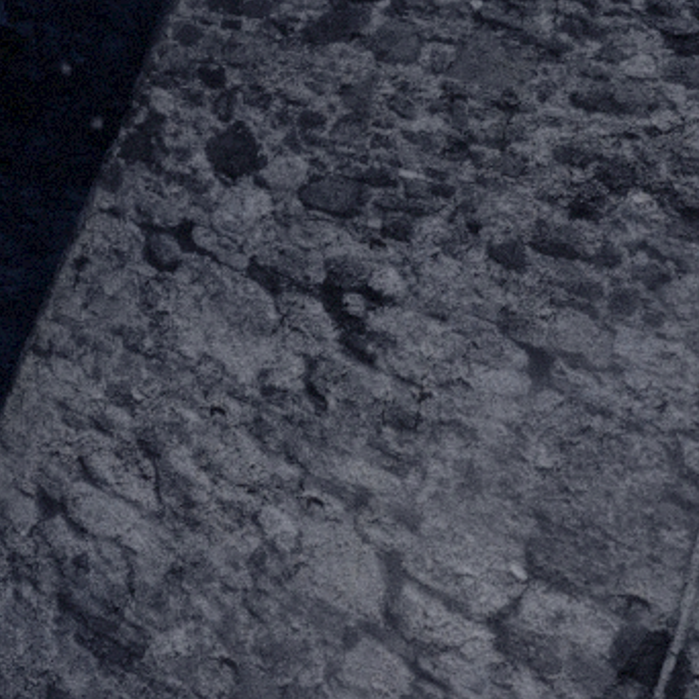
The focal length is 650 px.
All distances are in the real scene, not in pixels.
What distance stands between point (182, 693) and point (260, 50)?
2791mm

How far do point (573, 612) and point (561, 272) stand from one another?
1.22m

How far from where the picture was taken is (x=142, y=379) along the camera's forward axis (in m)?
3.10

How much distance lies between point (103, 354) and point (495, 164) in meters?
1.99

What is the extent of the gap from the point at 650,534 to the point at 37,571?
8.54ft

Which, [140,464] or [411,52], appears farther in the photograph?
[140,464]

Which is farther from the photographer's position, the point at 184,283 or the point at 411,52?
the point at 184,283

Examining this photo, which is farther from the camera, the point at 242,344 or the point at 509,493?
the point at 242,344

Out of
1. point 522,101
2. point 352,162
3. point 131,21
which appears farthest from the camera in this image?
point 131,21

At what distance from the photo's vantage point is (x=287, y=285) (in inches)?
114

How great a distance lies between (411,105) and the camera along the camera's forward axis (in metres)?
2.72

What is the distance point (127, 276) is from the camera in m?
3.15

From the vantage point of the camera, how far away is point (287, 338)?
9.45ft

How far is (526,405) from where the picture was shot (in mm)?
2551

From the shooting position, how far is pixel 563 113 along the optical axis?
251 cm

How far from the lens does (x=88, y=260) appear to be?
10.6ft

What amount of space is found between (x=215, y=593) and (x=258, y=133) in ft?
6.49

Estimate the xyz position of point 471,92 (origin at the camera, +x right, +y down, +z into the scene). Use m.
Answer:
(0.52, -1.10, 2.63)

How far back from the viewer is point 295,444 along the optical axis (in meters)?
2.86

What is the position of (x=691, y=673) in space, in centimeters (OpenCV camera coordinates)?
(117, 107, 237)

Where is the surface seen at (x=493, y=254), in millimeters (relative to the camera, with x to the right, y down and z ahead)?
(590, -395, 2595)

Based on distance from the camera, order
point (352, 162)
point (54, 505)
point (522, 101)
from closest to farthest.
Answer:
point (522, 101), point (352, 162), point (54, 505)

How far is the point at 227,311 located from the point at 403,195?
94 cm
